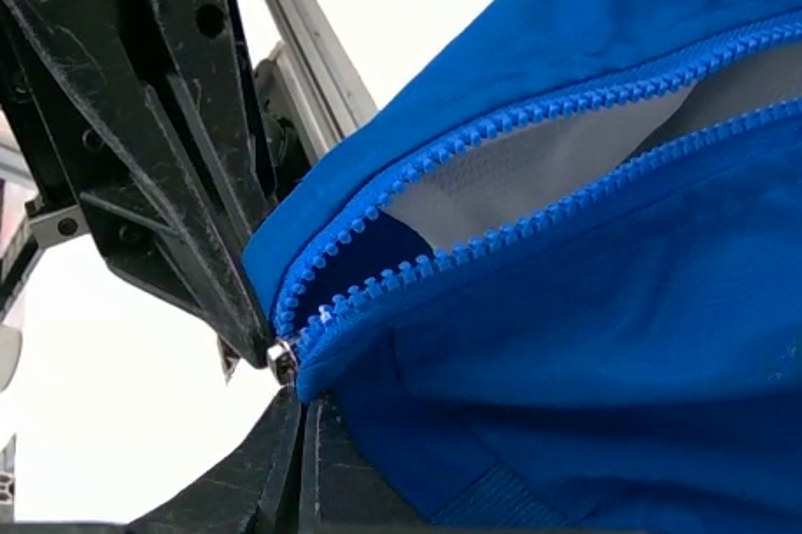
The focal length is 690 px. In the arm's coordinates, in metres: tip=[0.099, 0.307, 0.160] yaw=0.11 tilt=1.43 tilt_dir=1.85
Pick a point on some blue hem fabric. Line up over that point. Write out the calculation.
Blue hem fabric: pixel (599, 426)
Where the gripper would land: (374, 423)
Error right in the image: about 0.029 m
Error up in the image: about 0.004 m
Image right, in the arm's axes = (cos(yaw), sin(yaw)) = (cos(0.11), sin(0.11)) = (0.994, 0.110)
Image up, in the arm's axes = (-sin(yaw), cos(yaw)) = (-0.110, 0.994)
Move = error right * image right + error up * image up = 0.029 * (0.994, 0.110) + 0.004 * (-0.110, 0.994) = (0.028, 0.007) m
Target = tip + move = (0.099, 0.307) + (0.028, 0.007) = (0.127, 0.314) m
Distance to move = sqrt(0.028^2 + 0.007^2) = 0.029 m
Lined up already (within 0.02 m)? 0.029 >= 0.02, so no
